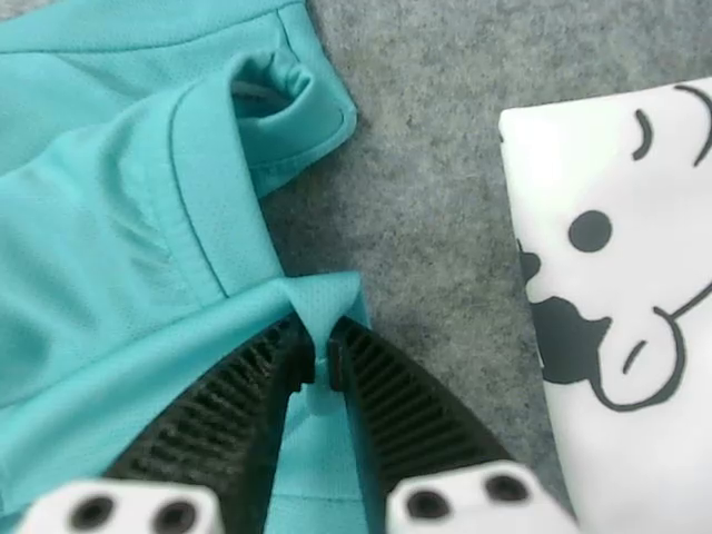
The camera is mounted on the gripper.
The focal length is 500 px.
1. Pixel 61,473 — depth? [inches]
Roughly 5.5 inches.
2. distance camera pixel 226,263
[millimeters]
Roughly 131 millimeters.
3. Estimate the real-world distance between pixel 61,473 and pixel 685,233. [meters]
Roughly 0.173 meters.
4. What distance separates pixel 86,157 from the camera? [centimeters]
Roughly 13.5 centimeters.
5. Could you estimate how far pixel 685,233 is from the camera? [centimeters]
Roughly 12.1 centimeters.
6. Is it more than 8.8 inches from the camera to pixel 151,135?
No.
